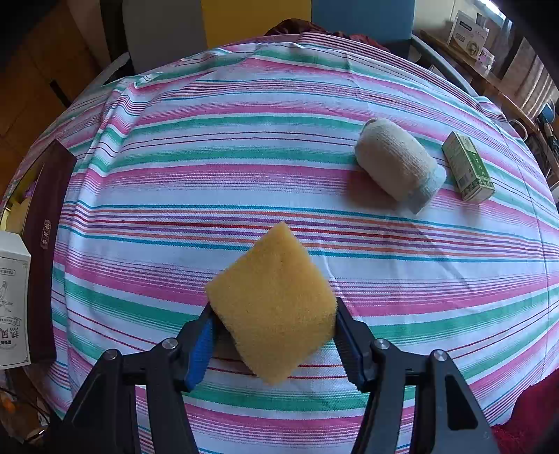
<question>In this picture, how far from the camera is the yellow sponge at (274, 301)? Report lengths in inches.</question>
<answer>4.1 in</answer>
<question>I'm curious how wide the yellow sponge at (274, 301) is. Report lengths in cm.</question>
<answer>5.8 cm</answer>
